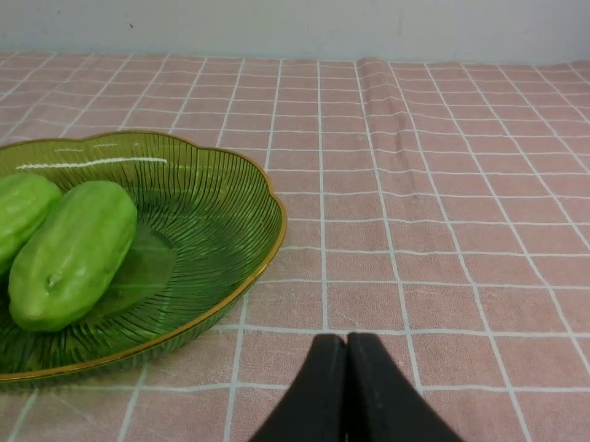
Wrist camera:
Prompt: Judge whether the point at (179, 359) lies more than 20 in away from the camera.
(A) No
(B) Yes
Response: (A) No

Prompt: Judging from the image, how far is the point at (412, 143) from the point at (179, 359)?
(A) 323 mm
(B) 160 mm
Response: (A) 323 mm

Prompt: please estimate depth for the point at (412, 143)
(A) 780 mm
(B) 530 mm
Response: (B) 530 mm

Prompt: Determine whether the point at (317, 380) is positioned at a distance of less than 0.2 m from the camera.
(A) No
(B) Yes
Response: (B) Yes

